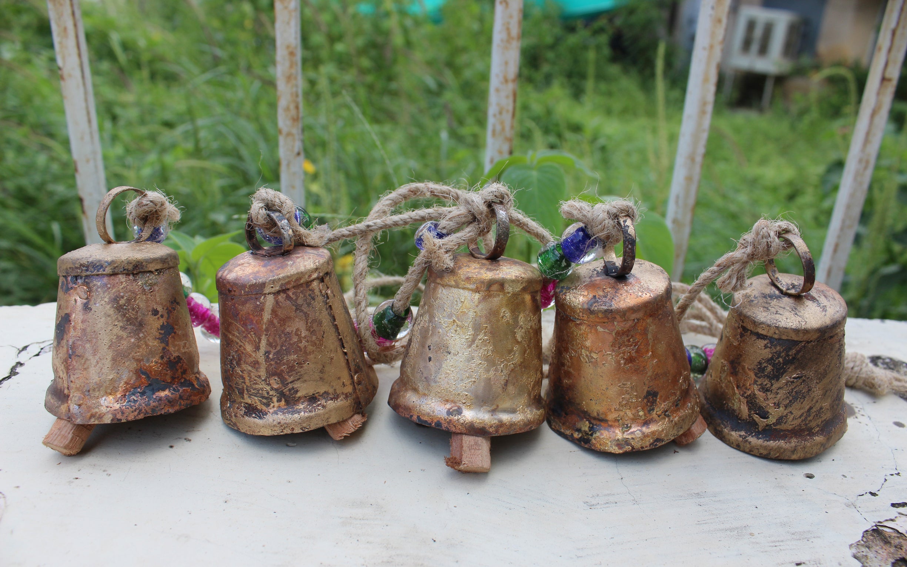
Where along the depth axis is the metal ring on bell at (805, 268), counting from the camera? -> Maybe 27.6cm.
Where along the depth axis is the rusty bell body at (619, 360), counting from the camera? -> Maybe 28.6cm.
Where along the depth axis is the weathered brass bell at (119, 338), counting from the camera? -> Maybe 28.6cm.
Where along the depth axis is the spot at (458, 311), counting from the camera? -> Maybe 28.2cm.
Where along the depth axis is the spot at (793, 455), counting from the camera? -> Maybe 29.8cm.
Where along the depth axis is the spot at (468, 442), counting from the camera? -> Maybe 27.7cm.
